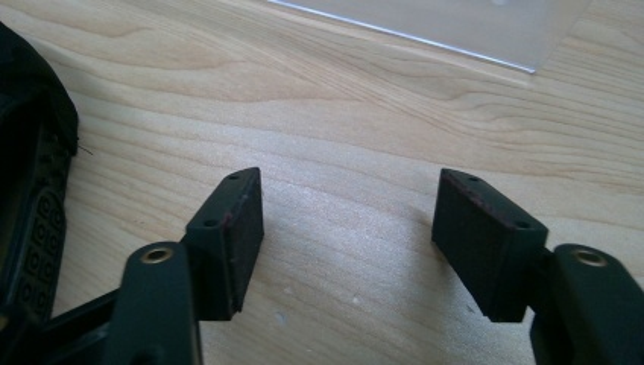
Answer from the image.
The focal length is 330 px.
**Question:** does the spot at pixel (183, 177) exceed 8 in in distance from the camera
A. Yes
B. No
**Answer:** B.

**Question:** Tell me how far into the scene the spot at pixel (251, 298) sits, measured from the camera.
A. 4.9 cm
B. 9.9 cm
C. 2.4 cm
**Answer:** B.

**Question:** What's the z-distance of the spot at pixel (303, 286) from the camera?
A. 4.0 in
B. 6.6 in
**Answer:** A.

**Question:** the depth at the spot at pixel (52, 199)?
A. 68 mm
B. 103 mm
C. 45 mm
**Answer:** B.

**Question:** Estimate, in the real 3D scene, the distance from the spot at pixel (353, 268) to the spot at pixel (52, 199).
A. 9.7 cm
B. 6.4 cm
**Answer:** A.

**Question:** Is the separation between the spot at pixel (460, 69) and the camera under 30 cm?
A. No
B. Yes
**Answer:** B.

